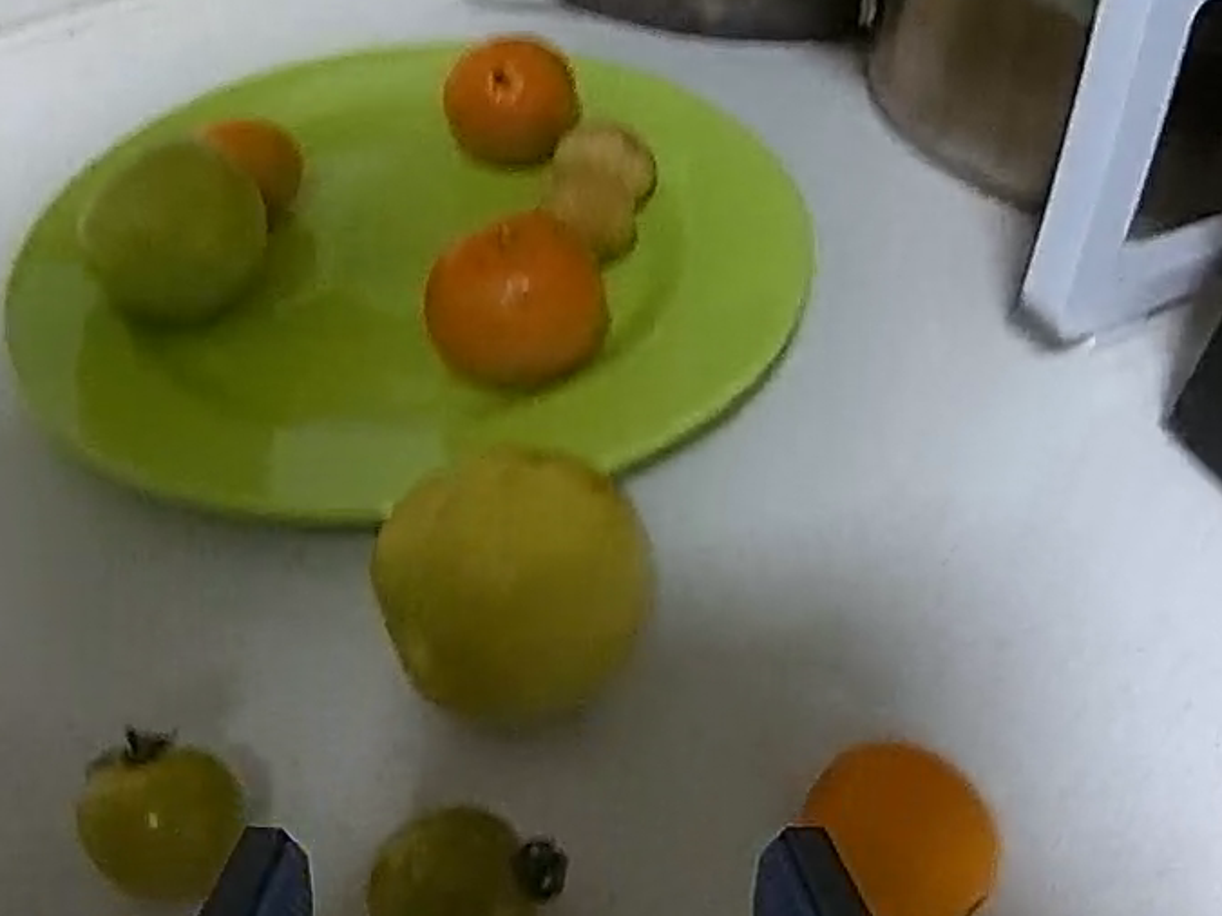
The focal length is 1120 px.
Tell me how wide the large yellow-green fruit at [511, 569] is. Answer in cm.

4.9

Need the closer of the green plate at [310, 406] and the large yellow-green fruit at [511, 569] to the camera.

large yellow-green fruit

